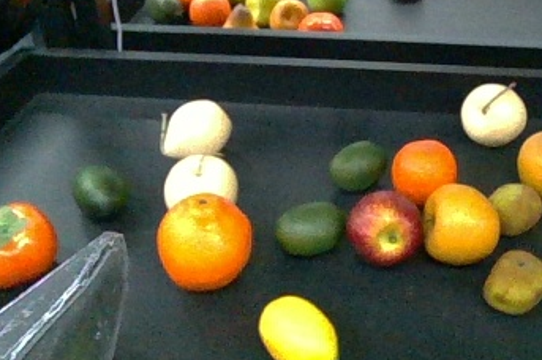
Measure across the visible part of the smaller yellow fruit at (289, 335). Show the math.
Actual size ~ 7.2 cm
Edge pixels: (259, 335), (337, 335)
Apparent size = 337 - 259 = 78 px
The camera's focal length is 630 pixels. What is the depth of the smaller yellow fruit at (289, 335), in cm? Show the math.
Depth = focal length * actual size / apparent size = 630 * 7.2 / 78 = 58.2 cm
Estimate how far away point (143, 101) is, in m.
1.01
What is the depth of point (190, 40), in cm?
109.2
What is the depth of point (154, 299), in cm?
65.4
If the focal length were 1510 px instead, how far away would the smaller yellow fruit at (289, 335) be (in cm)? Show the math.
Depth = focal length * actual size / apparent size = 1510 * 7.2 / 78 = 139.4 cm
